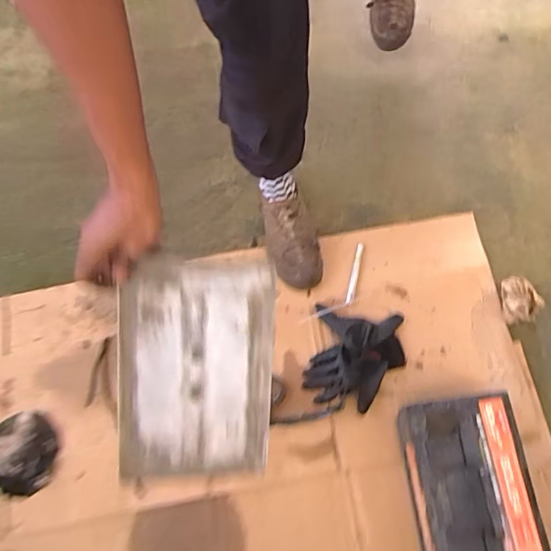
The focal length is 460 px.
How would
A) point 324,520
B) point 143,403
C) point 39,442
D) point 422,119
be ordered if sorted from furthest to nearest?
1. point 422,119
2. point 39,442
3. point 324,520
4. point 143,403

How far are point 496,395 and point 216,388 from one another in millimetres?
477

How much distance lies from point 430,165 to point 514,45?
1.453 feet

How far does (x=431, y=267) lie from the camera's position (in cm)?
100.2

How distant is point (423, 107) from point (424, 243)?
0.372 m

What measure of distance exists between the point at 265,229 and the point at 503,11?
2.961 feet

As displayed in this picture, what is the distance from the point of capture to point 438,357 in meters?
0.931

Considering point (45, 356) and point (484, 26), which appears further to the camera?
point (484, 26)

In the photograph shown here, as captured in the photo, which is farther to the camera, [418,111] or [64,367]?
[418,111]

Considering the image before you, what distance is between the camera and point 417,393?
91.3 centimetres

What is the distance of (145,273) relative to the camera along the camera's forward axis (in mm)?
573

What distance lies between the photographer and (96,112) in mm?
456

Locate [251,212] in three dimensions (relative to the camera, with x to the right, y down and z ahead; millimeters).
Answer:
(-55, -147, 1090)

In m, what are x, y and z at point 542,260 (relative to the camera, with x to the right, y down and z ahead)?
(0.593, -0.034, 0.994)

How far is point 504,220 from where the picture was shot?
3.400 ft

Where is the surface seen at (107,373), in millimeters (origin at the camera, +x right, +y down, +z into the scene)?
(-350, 206, 989)

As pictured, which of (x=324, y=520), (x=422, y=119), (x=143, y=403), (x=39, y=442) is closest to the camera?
(x=143, y=403)

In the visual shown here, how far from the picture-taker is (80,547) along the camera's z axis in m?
0.895

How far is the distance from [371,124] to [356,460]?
2.587ft

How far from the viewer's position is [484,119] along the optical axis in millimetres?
1108

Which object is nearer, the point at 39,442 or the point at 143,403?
the point at 143,403

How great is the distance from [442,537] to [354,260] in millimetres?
548

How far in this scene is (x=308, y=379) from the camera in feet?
3.097
